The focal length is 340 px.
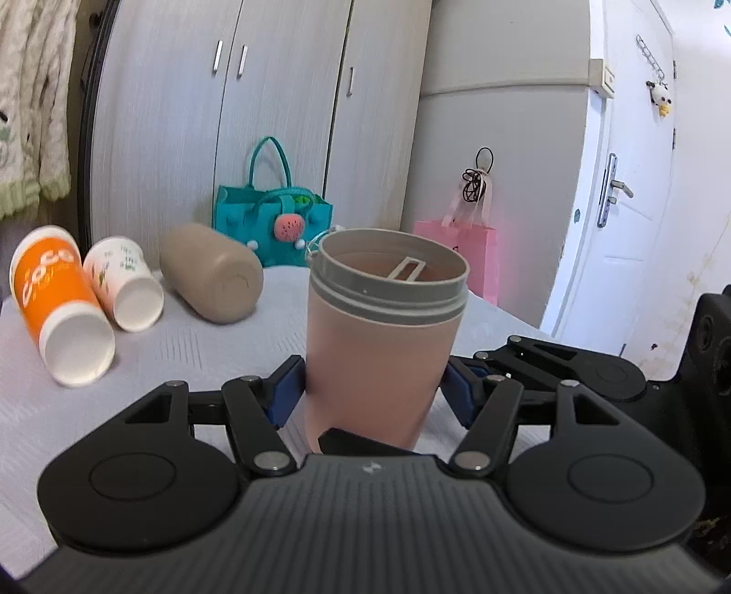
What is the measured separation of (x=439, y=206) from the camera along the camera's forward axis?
1132 millimetres

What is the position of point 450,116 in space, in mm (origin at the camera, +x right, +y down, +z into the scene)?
(273, -562, 1049)

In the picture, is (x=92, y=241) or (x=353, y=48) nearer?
(x=92, y=241)

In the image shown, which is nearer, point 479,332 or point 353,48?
point 479,332

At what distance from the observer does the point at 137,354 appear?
215 millimetres

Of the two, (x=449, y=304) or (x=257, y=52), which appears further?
(x=257, y=52)

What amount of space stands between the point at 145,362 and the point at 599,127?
1016mm

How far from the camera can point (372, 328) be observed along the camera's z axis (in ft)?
0.35

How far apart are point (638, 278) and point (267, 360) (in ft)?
4.73

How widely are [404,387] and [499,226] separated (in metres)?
0.91

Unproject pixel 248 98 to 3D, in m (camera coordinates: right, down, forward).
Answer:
(-0.329, -0.494, 0.786)

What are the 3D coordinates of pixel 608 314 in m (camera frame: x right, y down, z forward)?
(0.889, 0.126, 1.042)

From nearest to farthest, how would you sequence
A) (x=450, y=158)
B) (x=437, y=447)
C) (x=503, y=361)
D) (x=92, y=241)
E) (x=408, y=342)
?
1. (x=408, y=342)
2. (x=503, y=361)
3. (x=437, y=447)
4. (x=92, y=241)
5. (x=450, y=158)

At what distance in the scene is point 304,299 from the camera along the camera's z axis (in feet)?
1.21

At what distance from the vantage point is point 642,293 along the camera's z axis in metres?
1.16

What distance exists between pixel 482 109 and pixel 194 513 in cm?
112.3

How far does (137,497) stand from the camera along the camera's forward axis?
0.04m

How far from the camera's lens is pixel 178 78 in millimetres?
651

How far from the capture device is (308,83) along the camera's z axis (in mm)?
866

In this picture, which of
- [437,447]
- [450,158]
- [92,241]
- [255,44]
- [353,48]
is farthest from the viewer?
[450,158]

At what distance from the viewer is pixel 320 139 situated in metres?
0.96

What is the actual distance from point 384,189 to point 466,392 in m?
1.13

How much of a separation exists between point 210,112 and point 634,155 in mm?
1274
